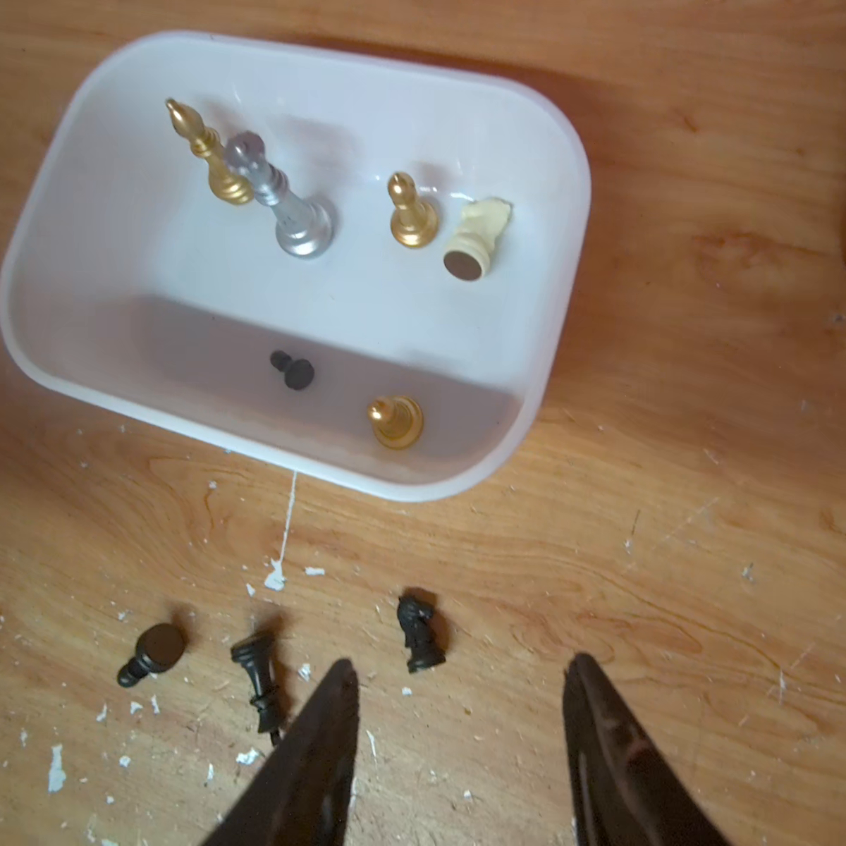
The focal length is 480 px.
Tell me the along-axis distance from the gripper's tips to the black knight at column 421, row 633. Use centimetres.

About 8.9 centimetres.

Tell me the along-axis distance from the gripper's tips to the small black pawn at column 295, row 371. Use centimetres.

About 16.3 centimetres.

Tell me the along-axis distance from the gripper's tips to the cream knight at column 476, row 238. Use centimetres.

About 18.4 centimetres.

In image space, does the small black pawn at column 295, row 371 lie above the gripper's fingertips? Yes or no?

Yes.

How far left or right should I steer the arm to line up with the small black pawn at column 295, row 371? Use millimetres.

Maybe 88 millimetres to the left.

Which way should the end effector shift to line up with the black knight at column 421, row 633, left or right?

Looks like left.

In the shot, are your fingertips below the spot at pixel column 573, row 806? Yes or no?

No.

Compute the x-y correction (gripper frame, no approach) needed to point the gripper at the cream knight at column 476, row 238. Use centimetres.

In the end effector's frame, pointing the fingers straight at the cream knight at column 476, row 238 calls for a shift of 0.4 centimetres to the right and 5.5 centimetres up.

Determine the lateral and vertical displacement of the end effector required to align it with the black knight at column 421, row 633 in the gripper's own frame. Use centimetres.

The gripper should go 2.1 centimetres to the left and 9.2 centimetres down.

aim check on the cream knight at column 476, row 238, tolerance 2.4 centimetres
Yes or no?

no

